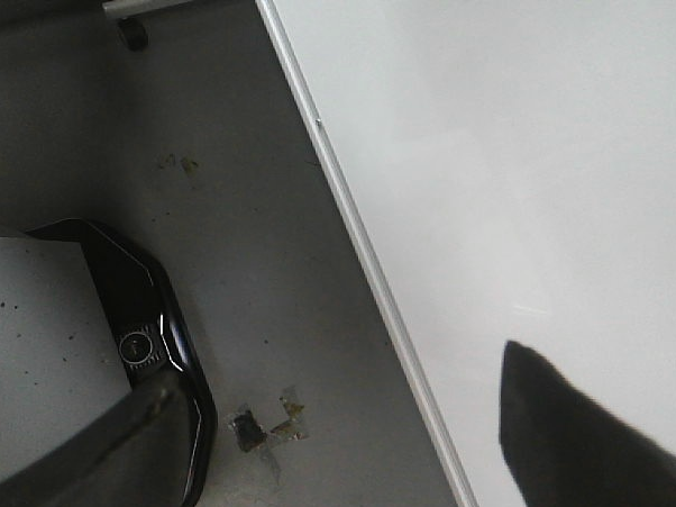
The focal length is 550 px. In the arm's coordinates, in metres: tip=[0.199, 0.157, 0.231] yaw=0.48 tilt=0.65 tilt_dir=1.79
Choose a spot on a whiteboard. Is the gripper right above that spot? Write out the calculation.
Whiteboard: pixel (509, 145)
Going straight down, the gripper lands at: (247, 409)
Offset right in the image: about 0.132 m
Offset up in the image: about 0.150 m
Image right, in the arm's axes = (cos(yaw), sin(yaw)) = (cos(0.48), sin(0.48)) = (0.887, 0.462)
Image up, in the arm's axes = (-sin(yaw), cos(yaw)) = (-0.462, 0.887)
Move = offset right * image right + offset up * image up = 0.132 * (0.887, 0.462) + 0.150 * (-0.462, 0.887) = (0.048, 0.194) m
Target = tip + move = (0.199, 0.157) + (0.048, 0.194) = (0.247, 0.351) m
Length of the move = sqrt(0.048^2 + 0.194^2) = 0.200 m
Lined up (within 0.02 m)? 0.200 >= 0.02, so no
